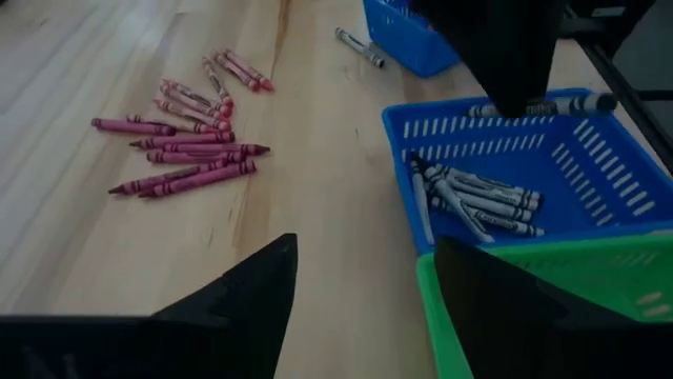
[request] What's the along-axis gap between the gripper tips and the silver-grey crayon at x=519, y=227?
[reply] 0.114 meters.
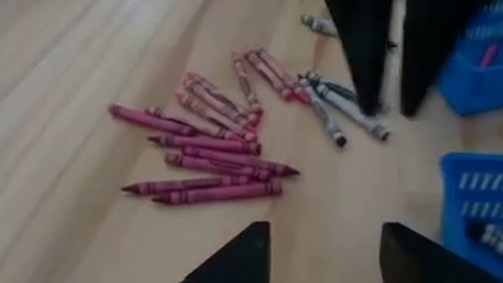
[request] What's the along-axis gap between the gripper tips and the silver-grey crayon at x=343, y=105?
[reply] 0.292 meters.
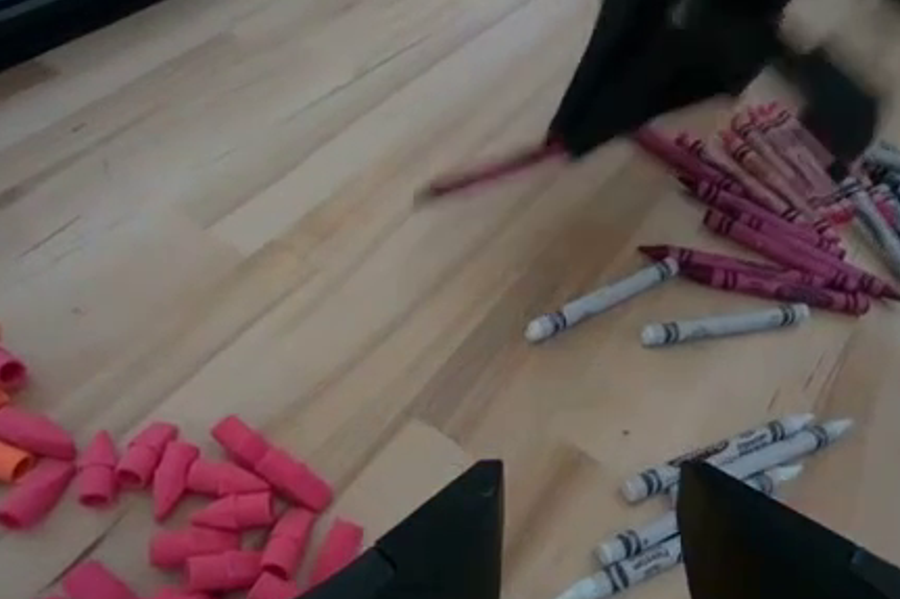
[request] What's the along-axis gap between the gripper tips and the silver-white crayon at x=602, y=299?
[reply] 0.186 meters.
